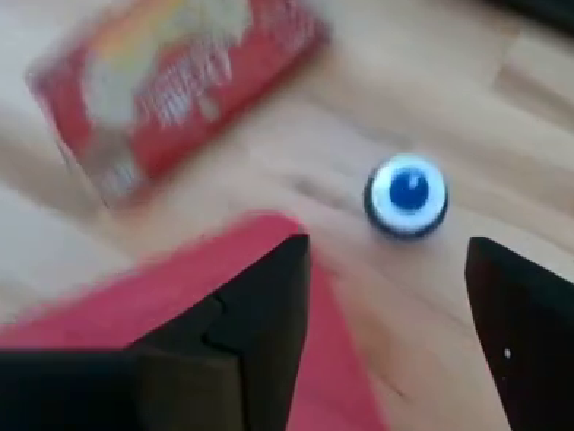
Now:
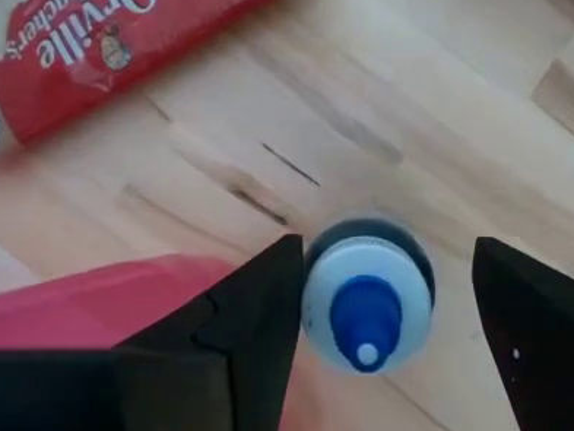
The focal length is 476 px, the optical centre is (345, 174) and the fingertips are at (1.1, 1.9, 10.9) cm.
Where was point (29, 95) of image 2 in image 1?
[154, 147]
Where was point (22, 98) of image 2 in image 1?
[149, 150]
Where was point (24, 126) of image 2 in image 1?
[152, 167]
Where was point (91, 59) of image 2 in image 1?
[192, 117]
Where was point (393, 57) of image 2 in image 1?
[394, 82]
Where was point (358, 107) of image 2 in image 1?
[377, 118]
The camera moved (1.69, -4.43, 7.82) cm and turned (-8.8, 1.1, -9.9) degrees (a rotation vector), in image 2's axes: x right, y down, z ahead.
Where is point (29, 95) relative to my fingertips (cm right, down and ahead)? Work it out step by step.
In image 1: (154, 147)
Lens distortion: small
Corrected for the turn = (154, 147) rotated by (8.8, -1.1, 9.9) degrees = (152, 37)
Shift in x = 152 - 29 = 123 px
Pixels from centre = 152 - 345 = -193 px
Depth = (focal length * move right - pixels from centre * move ahead) / shift = (476 * 1.69 - (-193) * 7.82) / 123 = (804.44 - (-1509.26)) / 123 = 2313.7 / 123 = 18.8 cm
Right of the camera = (x - centre x) * depth / focal length = (29 - 345) * 18.8 / 476 = -12.5 cm
Down from the camera = (y - centre y) * depth / focal length = (95 - 174) * 18.8 / 476 = -3.1 cm
From the fingertips = (right, down, depth) - fingertips = (-12.5, -3.1, 18.8) - (1.1, 1.9, 10.9) = (-13.6, -5.0, 7.9) cm
Between the fingers? no
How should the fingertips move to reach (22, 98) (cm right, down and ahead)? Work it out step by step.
In image 1: (149, 150)
Lens distortion: small
Corrected for the turn = (149, 150) rotated by (8.8, -1.1, 9.9) degrees = (147, 40)
Shift in x = 147 - 22 = 125 px
Pixels from centre = 147 - 345 = -198 px
Depth = (focal length * move right - pixels from centre * move ahead) / shift = (476 * 1.69 - (-198) * 7.82) / 125 = (804.44 - (-1548.36)) / 125 = 2352.8 / 125 = 18.8 cm
Right of the camera = (x - centre x) * depth / focal length = (22 - 345) * 18.8 / 476 = -12.8 cm
Down from the camera = (y - centre y) * depth / focal length = (98 - 174) * 18.8 / 476 = -3.0 cm
From the fingertips = (right, down, depth) - fingertips = (-12.8, -3.0, 18.8) - (1.1, 1.9, 10.9) = (-13.9, -4.9, 7.9) cm
Between the fingers? no
